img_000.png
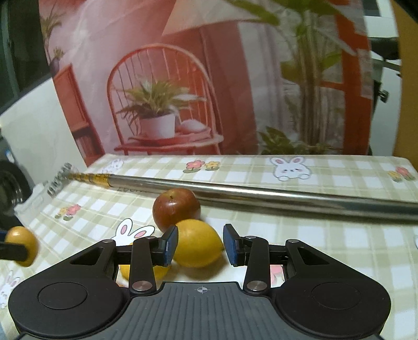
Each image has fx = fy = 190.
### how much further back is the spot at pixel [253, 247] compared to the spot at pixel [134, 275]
30 mm

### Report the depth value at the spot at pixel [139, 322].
39 mm

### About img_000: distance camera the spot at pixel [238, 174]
363 mm

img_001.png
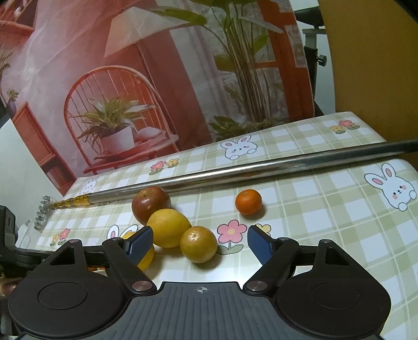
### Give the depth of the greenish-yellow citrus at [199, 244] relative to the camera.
221 mm

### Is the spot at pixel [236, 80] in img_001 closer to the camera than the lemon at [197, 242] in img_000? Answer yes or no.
no

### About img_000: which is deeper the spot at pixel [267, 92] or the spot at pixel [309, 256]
the spot at pixel [267, 92]

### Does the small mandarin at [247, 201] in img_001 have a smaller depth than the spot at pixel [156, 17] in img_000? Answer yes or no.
yes

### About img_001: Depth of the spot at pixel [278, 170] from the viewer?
293 mm

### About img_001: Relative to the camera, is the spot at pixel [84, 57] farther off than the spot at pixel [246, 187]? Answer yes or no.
yes

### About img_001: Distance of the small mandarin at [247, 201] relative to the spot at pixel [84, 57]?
665 mm

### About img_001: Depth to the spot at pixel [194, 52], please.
487 mm

